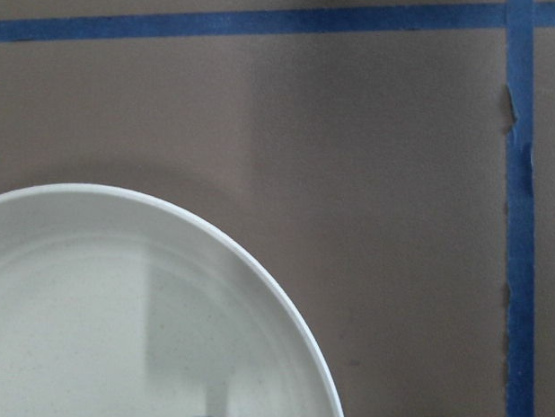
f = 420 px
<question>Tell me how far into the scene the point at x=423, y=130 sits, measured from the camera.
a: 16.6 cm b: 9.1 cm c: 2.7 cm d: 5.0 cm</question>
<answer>a</answer>
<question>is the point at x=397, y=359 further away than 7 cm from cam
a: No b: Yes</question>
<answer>b</answer>
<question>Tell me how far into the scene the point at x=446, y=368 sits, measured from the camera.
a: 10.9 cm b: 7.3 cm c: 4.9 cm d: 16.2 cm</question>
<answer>d</answer>
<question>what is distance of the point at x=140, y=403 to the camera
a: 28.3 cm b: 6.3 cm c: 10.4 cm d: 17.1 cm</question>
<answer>d</answer>
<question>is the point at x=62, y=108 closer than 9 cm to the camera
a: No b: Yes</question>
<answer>a</answer>
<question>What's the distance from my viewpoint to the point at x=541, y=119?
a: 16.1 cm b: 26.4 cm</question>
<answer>a</answer>
